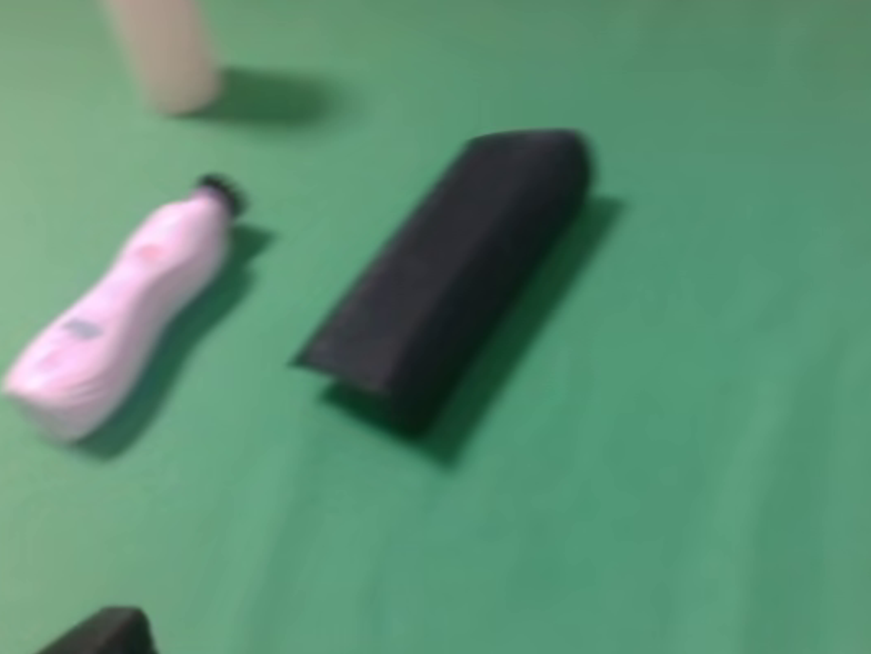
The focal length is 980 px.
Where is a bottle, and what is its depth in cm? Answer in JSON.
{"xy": [76, 372], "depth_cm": 42.6}
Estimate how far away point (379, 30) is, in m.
0.63
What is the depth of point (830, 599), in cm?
37.9
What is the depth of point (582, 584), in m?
0.39
